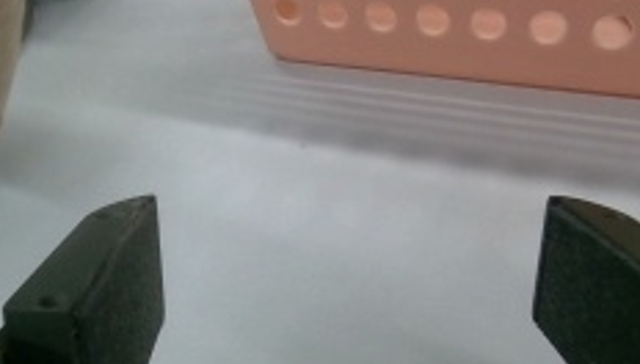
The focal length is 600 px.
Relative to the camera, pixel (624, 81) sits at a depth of 160 mm.
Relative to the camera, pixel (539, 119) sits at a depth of 167 mm.
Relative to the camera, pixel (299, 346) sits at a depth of 136 mm.
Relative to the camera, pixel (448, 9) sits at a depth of 162 mm.
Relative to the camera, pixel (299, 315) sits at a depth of 141 mm.
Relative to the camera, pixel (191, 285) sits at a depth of 152 mm.
